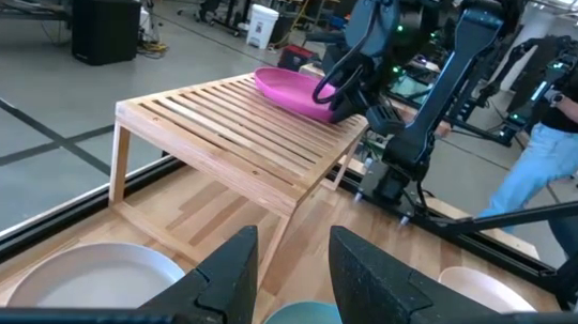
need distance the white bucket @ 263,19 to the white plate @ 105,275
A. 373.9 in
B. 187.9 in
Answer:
B. 187.9 in
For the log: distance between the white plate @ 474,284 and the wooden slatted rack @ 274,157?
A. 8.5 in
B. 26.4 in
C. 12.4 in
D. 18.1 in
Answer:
D. 18.1 in
